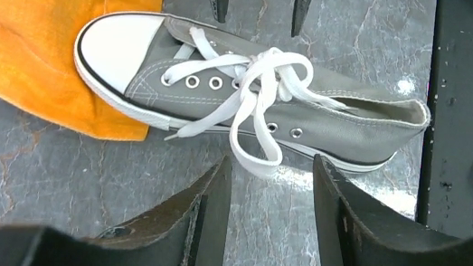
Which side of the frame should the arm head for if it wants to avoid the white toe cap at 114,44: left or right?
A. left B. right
B

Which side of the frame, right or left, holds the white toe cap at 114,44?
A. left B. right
A

